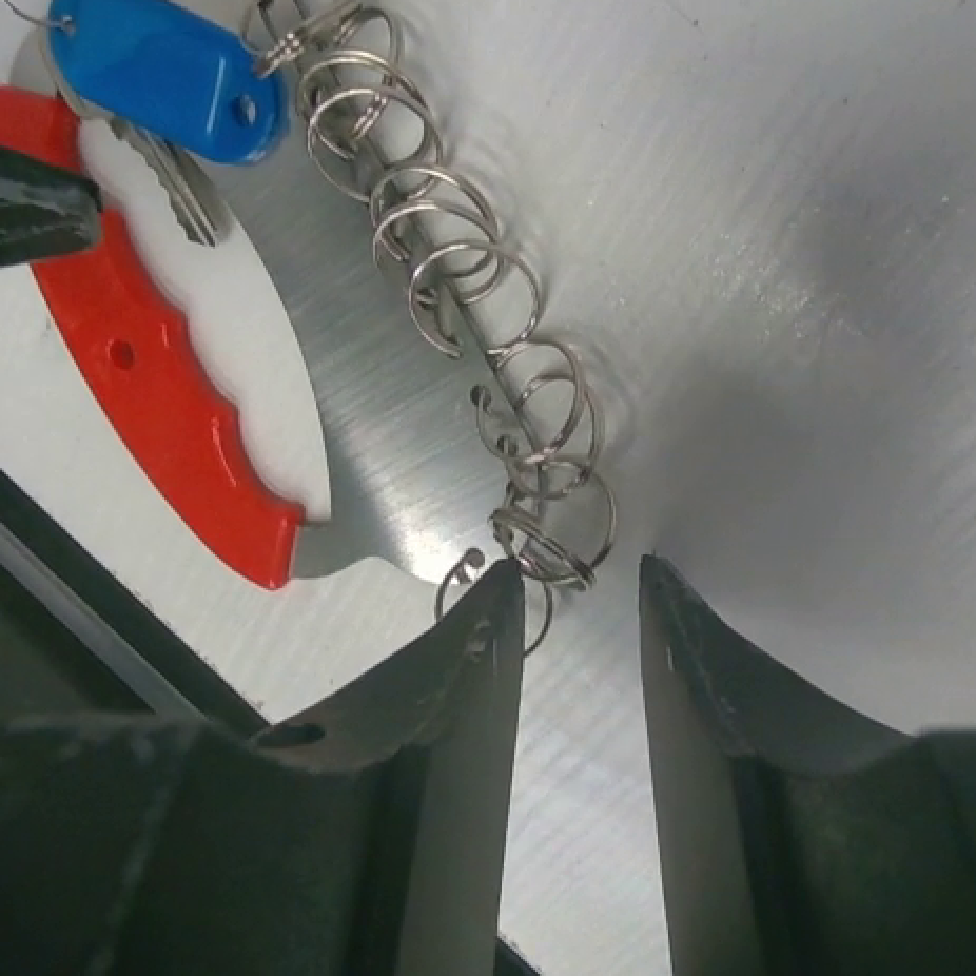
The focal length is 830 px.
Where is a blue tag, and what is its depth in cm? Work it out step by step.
Pixel: (161, 68)
Edge pixels: (49, 10), (282, 127)
Size in pixels = √((282 - 49)² + (127 - 10)²) = 261 px
Physical size ≈ 4.9 cm
Depth = focal length × physical size / size in pixels = 830 × 4.9 / 261 = 15.6 cm
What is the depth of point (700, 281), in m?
0.135
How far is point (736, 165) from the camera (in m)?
0.128
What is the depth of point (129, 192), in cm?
16.8
